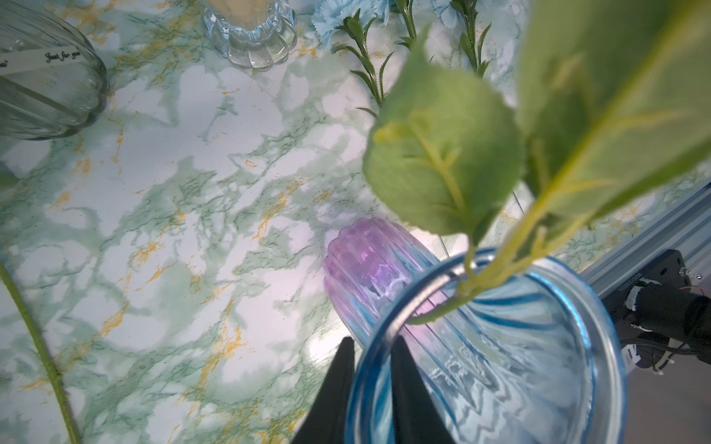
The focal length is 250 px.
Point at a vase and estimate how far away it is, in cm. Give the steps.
Position in the image: (250, 31)
Opposite edges: (206, 35), (296, 35)
Apparent size = 296 − 206 = 90 px
Actual size ≈ 8.9 cm
Depth = focal length × actual size ÷ apparent size = 250 × 8.9 ÷ 90 = 24.7 cm
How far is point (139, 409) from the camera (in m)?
0.247
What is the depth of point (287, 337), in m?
0.277
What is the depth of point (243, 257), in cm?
26.5
